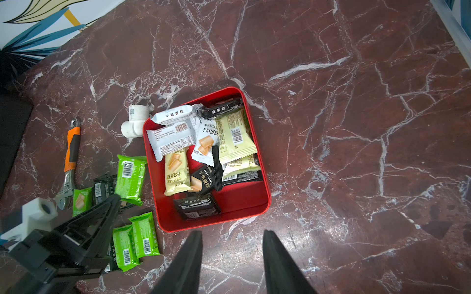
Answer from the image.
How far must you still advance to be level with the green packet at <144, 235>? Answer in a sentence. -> The gripper's remaining advance to be level with the green packet at <144, 235> is 15.3cm.
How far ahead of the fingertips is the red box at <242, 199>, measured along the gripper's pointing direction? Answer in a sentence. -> Moving straight along its axis, the tool tip reaches the level of the red box after 15.8cm.
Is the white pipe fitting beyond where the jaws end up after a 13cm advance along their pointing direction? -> Yes
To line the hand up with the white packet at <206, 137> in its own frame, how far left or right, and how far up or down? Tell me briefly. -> Shift 4.4cm to the left and 2.9cm down.
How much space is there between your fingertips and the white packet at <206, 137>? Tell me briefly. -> The white packet at <206, 137> lies roughly 20.3cm from the fingertips.
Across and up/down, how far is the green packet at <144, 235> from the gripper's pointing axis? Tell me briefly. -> It's 17.2cm to the left and 20.6cm down.
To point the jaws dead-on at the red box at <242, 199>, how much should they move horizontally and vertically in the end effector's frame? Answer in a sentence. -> It's 1.9cm to the right and 12.4cm down in the gripper's frame.
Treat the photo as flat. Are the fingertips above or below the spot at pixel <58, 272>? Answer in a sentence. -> The fingertips appear above the spot at pixel <58, 272> in the photo.
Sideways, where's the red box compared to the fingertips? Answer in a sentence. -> I need to move sideways to line up with the red box, and the move is 1.9cm to the right.
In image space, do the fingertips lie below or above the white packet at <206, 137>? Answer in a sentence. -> In the image, the fingertips are below the white packet at <206, 137>.
